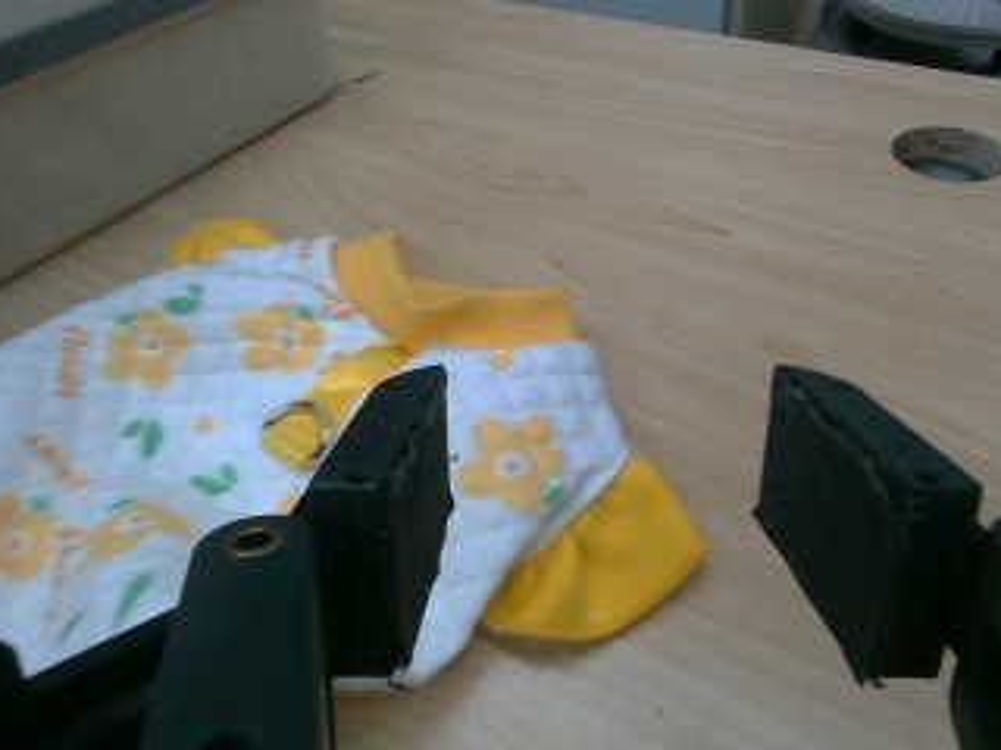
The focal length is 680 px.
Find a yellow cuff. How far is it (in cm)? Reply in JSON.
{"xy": [602, 573], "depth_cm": 17.9}
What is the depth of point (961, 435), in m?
0.206
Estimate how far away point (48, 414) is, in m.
0.202
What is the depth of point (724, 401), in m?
0.224
